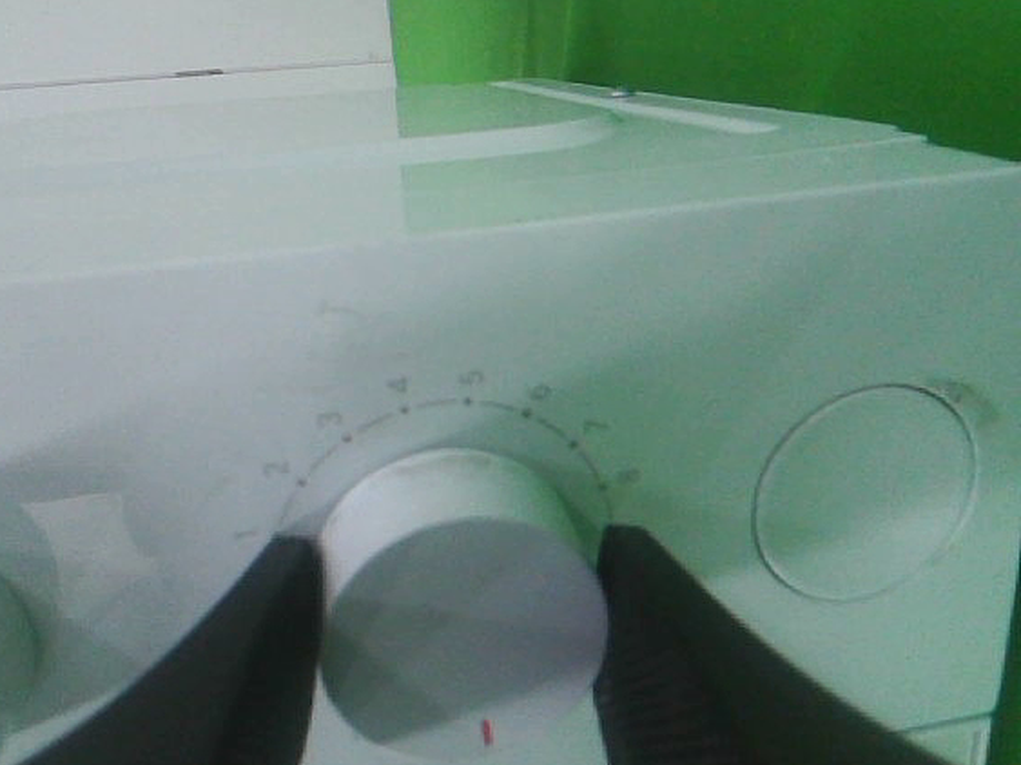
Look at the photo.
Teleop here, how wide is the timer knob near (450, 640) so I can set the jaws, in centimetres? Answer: Maybe 3.3 cm.
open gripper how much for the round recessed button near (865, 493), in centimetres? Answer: Approximately 3.5 cm.
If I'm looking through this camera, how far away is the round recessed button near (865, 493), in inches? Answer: 5.2 in.
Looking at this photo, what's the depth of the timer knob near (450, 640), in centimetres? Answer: 10.8 cm from the camera.
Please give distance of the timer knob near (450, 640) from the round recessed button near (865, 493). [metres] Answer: Around 0.067 m, point to point.
